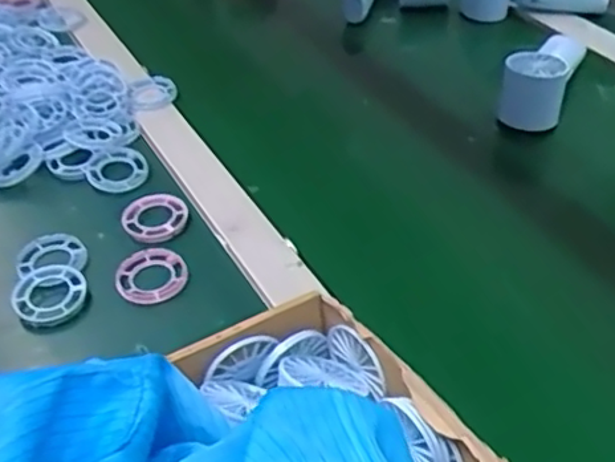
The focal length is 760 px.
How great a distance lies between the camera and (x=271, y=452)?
267mm

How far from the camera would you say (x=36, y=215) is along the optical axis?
0.597 metres

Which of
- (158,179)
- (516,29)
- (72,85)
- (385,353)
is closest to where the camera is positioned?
(385,353)

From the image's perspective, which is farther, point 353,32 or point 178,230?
point 353,32

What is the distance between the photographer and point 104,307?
0.533 meters

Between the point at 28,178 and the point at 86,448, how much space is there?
38.2 centimetres

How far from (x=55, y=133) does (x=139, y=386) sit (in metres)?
0.405

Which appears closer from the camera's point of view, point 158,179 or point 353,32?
point 158,179

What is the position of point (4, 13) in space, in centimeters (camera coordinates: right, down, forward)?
(-31.1, -22.2, 77.7)

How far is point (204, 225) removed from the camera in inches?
22.92

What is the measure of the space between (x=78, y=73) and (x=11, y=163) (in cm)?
12.8

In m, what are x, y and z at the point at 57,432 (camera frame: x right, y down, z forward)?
(-0.094, 0.076, 0.285)

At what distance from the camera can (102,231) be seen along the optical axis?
580 mm

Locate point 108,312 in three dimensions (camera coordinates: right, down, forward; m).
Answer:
(-0.140, 0.057, 0.532)

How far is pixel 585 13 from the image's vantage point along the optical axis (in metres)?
0.824

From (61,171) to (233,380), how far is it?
0.299 m

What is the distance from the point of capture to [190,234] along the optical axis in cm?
58.2

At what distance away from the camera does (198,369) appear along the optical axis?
0.409 meters

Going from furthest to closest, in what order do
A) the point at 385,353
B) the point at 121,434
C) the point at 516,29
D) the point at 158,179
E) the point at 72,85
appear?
1. the point at 516,29
2. the point at 72,85
3. the point at 158,179
4. the point at 385,353
5. the point at 121,434

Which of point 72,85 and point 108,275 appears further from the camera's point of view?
point 72,85

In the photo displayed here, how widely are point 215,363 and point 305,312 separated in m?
0.059

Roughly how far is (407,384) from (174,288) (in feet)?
0.699

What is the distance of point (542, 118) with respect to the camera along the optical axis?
0.673 meters
